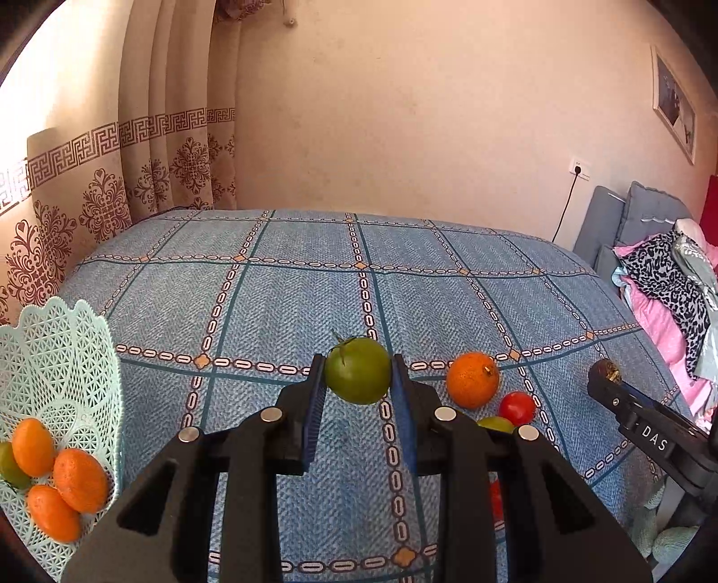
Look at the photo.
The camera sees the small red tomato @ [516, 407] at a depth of 15.2cm.
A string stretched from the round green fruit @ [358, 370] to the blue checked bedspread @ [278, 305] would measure 14.3cm.
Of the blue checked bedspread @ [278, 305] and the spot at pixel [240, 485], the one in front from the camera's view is the spot at pixel [240, 485].
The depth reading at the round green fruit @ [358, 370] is 10.3cm.
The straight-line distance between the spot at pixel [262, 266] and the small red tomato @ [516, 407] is 25.7cm.
